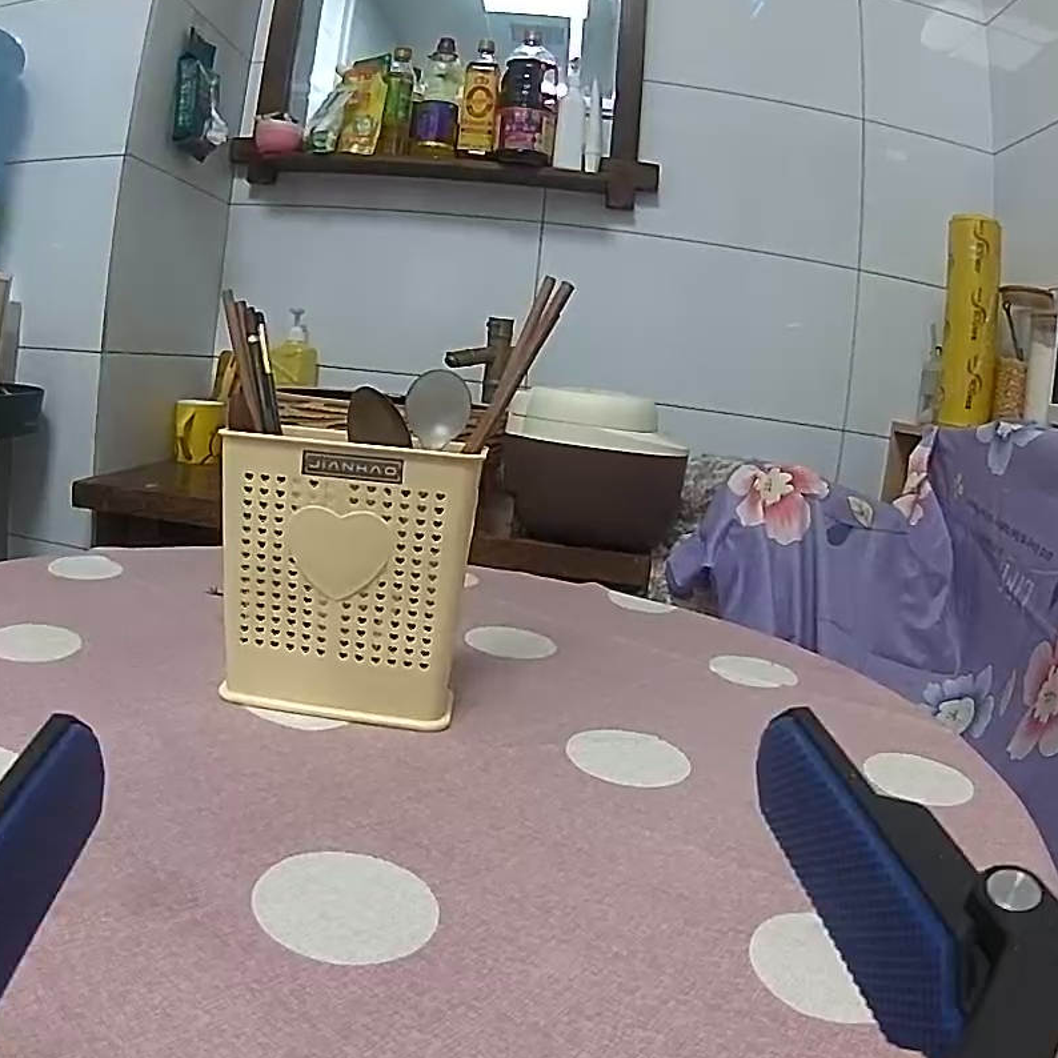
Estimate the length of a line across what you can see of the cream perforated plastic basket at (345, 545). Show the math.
Physical span ≈ 13.1 cm
Edge pixels: (224, 561), (461, 592)
Span in the image = √((461 − 224)² + (592 − 561)²) = 239 px
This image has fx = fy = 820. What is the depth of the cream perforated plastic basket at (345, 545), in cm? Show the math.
Distance = focal length × physical span / span in the image = 820 × 13.1 / 239 = 44.9 cm
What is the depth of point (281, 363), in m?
1.433
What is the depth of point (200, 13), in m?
1.211
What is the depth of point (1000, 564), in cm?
88.1
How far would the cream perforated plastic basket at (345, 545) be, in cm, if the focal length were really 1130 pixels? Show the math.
Distance = focal length × physical span / span in the image = 1130 × 13.1 / 239 = 61.9 cm
